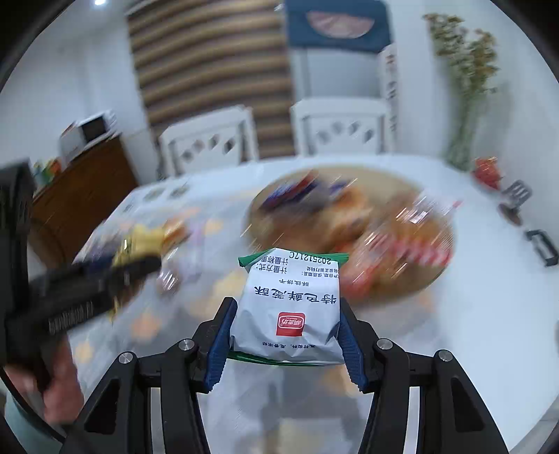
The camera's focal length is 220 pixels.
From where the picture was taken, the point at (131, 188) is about 1474 mm away.
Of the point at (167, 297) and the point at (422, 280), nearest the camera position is the point at (422, 280).
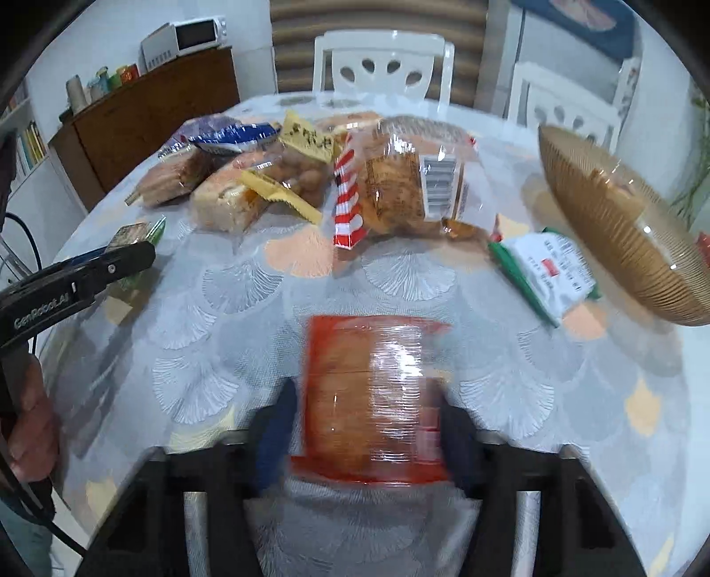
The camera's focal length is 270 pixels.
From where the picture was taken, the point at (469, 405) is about 114 mm away.
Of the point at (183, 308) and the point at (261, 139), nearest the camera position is the point at (183, 308).
